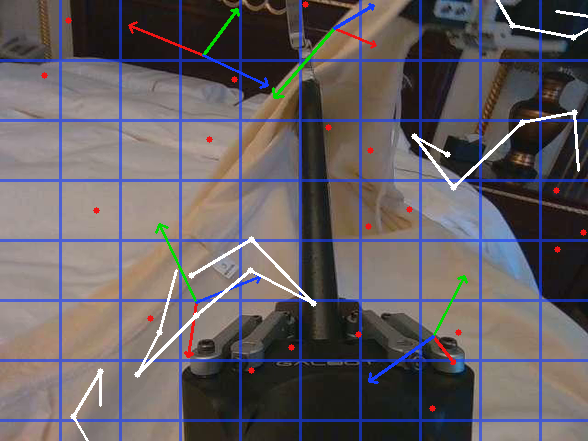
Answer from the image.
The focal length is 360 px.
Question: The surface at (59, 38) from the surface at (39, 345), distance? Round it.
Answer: 2.3 m.

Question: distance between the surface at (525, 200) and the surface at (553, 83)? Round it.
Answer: 0.5 m.

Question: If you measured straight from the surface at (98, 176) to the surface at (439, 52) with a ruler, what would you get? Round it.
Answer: 1.5 m.

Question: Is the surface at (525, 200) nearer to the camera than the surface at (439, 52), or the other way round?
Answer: The surface at (525, 200).

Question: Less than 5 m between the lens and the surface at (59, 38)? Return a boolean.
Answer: True

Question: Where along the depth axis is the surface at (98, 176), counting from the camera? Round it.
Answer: 0.6 m.

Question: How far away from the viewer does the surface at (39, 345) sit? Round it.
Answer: 0.3 m.

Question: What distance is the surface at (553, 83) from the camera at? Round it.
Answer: 1.4 m.

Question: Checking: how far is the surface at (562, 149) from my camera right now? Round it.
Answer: 1.6 m.

